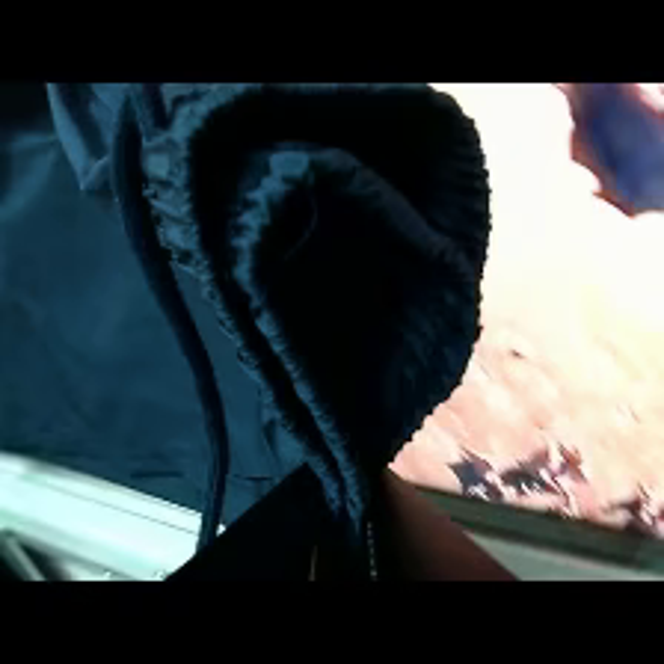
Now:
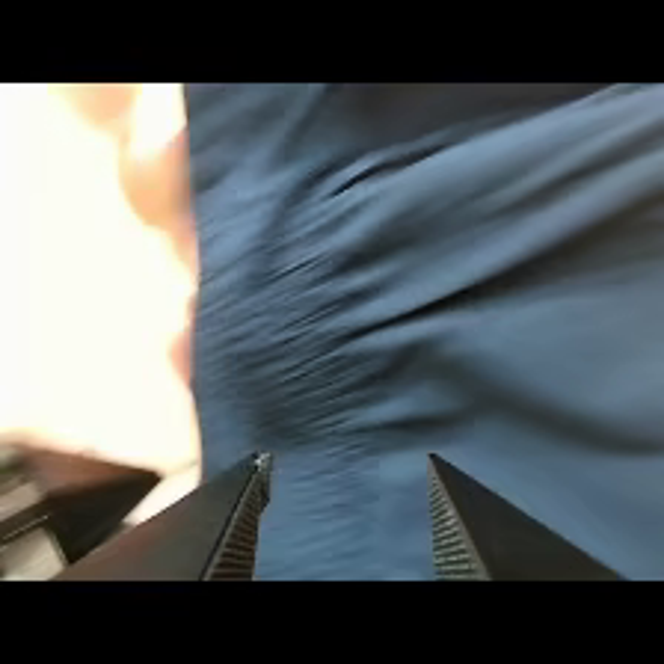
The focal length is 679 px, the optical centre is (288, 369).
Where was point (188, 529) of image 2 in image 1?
on the gripper
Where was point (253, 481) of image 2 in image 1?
on the gripper
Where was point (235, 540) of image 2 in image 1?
on the gripper
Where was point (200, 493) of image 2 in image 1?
on the gripper
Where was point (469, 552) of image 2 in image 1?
on the gripper
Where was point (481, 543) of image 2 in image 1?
on the gripper
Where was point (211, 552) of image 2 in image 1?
on the gripper
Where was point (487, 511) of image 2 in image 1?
on the gripper
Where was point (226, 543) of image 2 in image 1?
on the gripper
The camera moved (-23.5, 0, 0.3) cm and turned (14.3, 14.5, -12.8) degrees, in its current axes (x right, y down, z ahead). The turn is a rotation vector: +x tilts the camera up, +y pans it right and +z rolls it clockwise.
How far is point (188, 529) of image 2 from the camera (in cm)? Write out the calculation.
Match in image 1: it moves with the camera, so can't triangulate
Depth by eye ≈ 12.0 cm
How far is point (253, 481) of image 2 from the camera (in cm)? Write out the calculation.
Match in image 1: it moves with the camera, so can't triangulate
Depth by eye ≈ 14.7 cm
